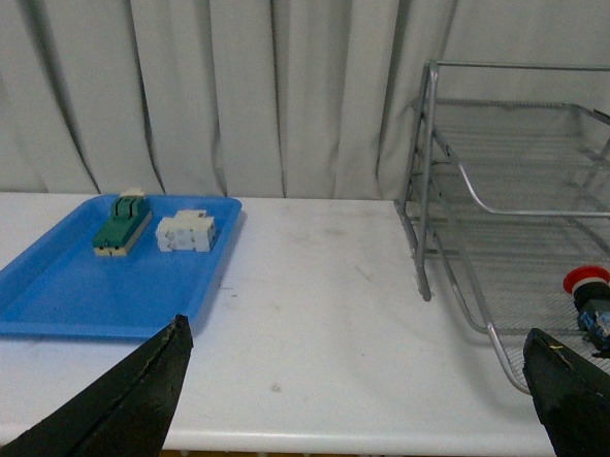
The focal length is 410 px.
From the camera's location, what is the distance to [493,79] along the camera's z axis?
0.634 m

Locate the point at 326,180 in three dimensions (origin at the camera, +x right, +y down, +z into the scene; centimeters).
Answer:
(3.9, -8.7, 74.5)

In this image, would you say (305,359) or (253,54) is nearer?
(305,359)

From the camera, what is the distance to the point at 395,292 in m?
0.534

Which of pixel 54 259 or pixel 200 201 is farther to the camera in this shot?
pixel 200 201

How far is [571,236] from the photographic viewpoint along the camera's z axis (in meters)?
0.636

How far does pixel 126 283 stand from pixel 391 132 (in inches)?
18.38

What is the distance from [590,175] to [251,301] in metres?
0.552

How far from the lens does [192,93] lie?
656 millimetres

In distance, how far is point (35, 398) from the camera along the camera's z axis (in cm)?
39.3

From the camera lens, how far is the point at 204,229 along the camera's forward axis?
60.4cm

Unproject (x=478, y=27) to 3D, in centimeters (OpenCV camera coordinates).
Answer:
(25.2, -29.2, 59.5)

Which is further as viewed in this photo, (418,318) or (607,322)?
(418,318)

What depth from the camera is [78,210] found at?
0.673 m

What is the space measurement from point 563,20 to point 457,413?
56.4 cm

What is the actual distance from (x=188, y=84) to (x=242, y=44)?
0.106 m

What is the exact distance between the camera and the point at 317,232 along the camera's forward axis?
2.177 feet

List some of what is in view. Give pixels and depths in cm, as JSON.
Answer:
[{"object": "green terminal block", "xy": [122, 225], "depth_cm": 62.8}, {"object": "blue tray", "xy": [46, 304], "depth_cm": 51.2}]
